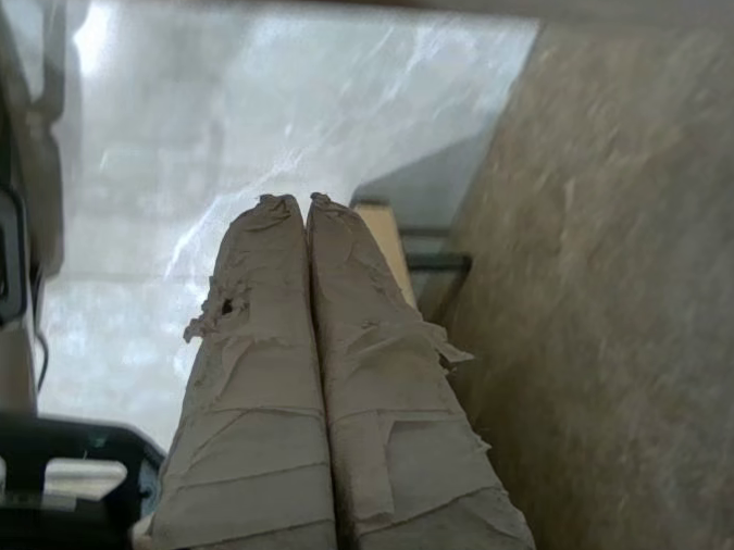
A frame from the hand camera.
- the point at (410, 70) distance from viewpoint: 26.6 inches
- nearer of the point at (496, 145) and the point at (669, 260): the point at (669, 260)
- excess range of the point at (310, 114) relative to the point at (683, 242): 7.9 inches
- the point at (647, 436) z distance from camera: 20.4 inches
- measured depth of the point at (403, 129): 29.1 inches
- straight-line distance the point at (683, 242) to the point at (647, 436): 5.3 inches
